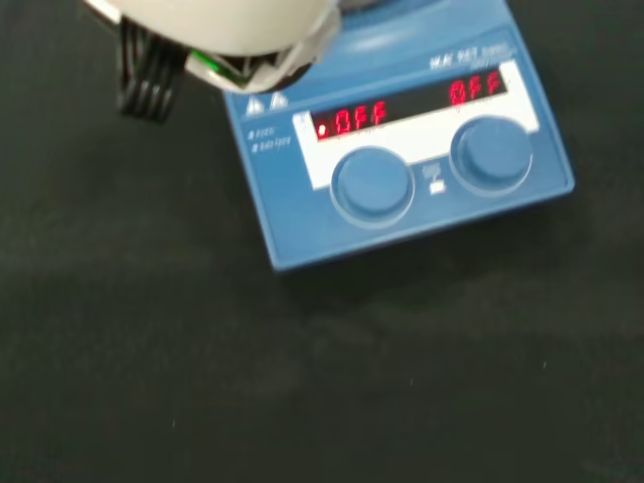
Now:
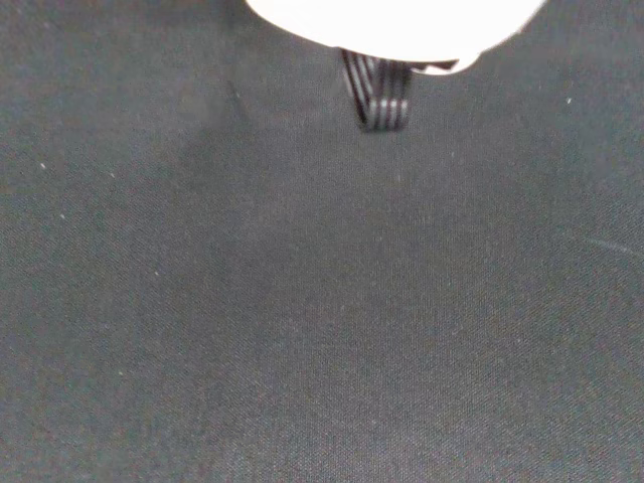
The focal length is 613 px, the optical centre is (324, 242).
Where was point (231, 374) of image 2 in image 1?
out of view
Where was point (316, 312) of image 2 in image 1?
out of view
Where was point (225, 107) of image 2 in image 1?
[295, 373]
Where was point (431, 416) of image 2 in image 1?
out of view
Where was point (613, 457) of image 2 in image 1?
out of view
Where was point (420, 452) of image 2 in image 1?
out of view
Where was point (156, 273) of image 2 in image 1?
out of view
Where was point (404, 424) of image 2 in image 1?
out of view
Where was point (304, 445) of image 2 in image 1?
out of view
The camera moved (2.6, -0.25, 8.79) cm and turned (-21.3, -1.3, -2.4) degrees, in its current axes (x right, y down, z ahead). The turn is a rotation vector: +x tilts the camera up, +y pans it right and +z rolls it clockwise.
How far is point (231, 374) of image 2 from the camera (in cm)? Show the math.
In image 1: out of view, so can't triangulate
Depth ≈ 19.7 cm
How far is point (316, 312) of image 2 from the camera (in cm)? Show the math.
In image 1: out of view, so can't triangulate
Depth ≈ 20.0 cm
